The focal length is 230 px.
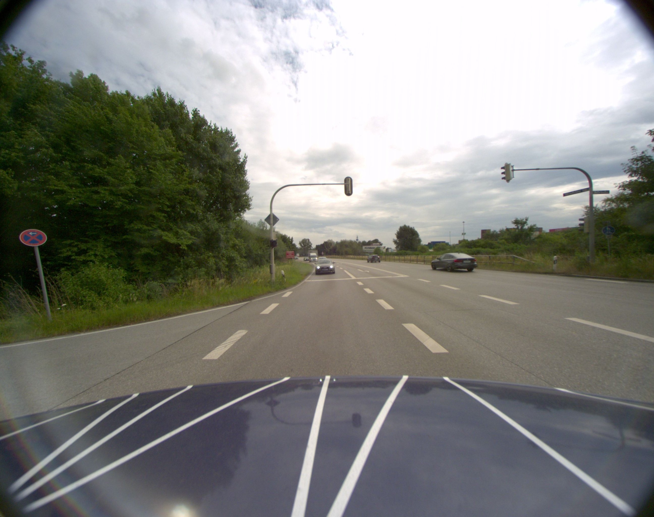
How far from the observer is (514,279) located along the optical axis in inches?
509

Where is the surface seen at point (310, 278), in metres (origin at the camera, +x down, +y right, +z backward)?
(1.44, -1.44, -18.98)

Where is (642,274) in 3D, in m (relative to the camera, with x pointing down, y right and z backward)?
(0.58, 13.87, -10.14)

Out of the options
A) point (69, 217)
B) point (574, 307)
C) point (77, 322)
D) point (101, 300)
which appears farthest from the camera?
point (69, 217)

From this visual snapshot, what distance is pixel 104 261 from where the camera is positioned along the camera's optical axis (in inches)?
348

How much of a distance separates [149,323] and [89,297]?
2.38 metres

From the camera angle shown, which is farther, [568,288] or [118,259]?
[118,259]

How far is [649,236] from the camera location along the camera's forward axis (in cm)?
1390

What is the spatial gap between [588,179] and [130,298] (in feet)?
70.7

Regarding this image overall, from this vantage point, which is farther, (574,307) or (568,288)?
(568,288)

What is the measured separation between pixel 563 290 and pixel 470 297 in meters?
3.91

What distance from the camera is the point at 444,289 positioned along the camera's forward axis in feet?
33.5

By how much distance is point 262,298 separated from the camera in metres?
10.1

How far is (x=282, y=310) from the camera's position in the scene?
7.60 m

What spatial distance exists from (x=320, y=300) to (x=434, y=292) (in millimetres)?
4842

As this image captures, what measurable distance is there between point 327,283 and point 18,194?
1254 centimetres

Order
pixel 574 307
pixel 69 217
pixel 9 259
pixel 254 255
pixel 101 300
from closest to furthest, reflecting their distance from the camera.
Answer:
1. pixel 574 307
2. pixel 101 300
3. pixel 69 217
4. pixel 9 259
5. pixel 254 255

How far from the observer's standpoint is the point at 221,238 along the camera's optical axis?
11763mm

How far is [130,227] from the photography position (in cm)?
889

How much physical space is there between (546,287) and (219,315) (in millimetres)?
13093

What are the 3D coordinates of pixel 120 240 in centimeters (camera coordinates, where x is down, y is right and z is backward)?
(-85, -862, -954)

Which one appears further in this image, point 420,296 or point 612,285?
point 612,285

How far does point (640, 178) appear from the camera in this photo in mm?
13237
